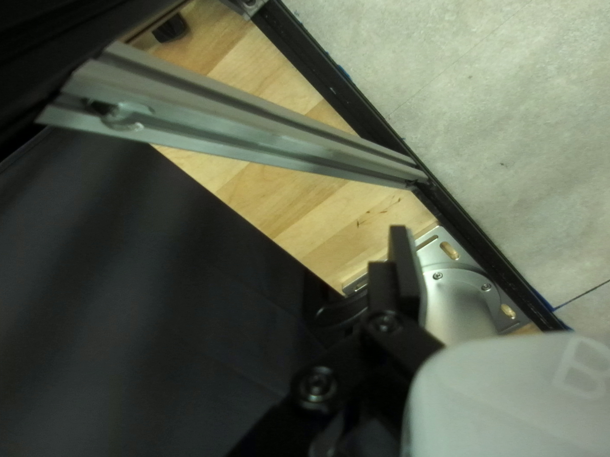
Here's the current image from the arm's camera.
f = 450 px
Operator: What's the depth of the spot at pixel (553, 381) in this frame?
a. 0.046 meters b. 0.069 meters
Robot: b.
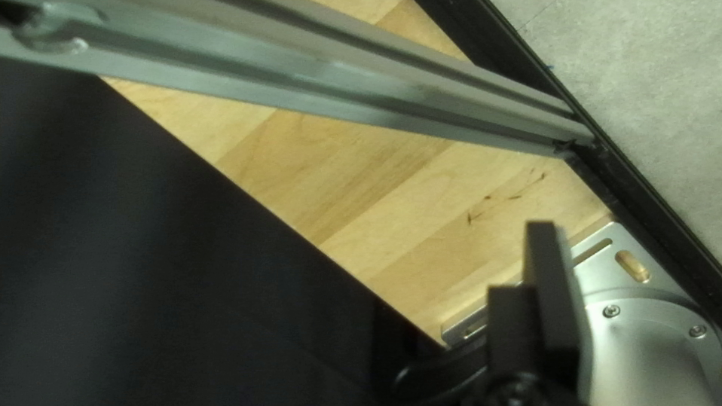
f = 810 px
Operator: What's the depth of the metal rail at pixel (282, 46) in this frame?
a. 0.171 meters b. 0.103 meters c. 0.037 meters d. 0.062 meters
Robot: a.
